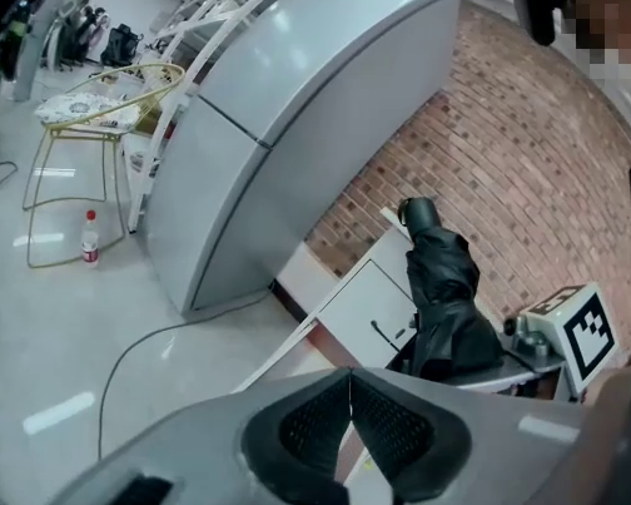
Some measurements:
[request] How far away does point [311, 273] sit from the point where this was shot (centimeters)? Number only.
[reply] 101.5
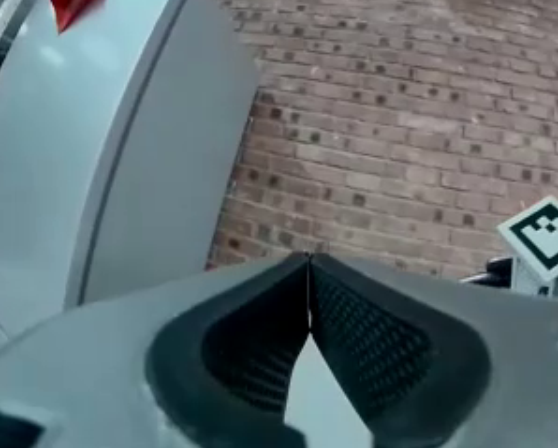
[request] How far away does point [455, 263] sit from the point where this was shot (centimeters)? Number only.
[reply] 82.6
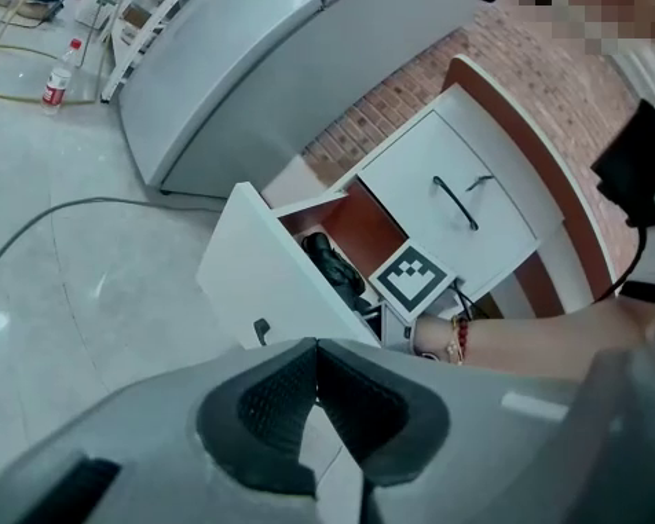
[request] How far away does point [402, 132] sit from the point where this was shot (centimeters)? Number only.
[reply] 31.3
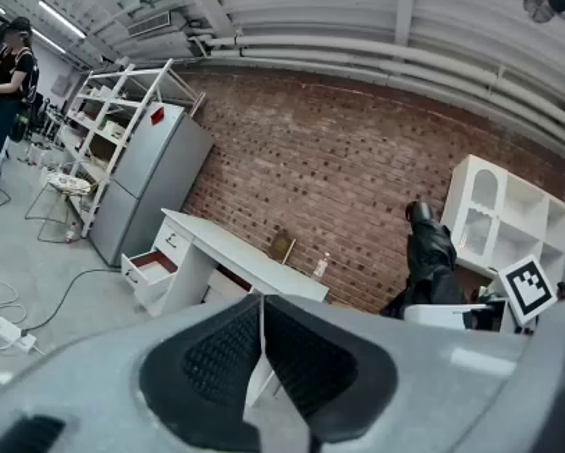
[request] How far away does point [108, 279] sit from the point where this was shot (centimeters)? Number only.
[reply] 132.6
